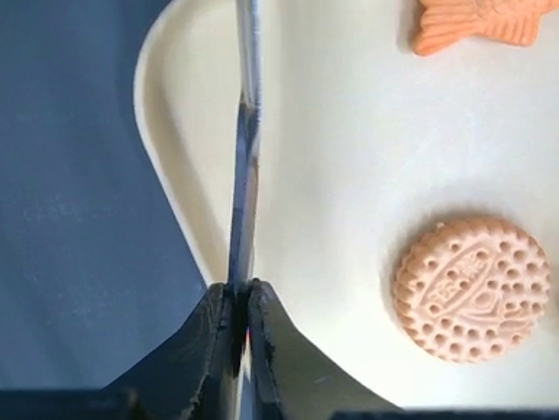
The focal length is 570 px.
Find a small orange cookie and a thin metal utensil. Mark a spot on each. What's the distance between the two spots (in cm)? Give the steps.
Small orange cookie: pixel (471, 288), depth ≈ 17.9 cm
Thin metal utensil: pixel (246, 122), depth ≈ 16.9 cm
Difference in the image plane ≈ 8.8 cm
Depth difference = 17.9 - 16.9 = 1.0 cm
Straight-line distance = √(difference in the image plane² + depth difference²) = √(8.8² + 1.0²) = 8.9 cm
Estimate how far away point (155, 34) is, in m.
0.159
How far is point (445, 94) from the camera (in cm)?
16.8
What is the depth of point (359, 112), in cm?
16.9
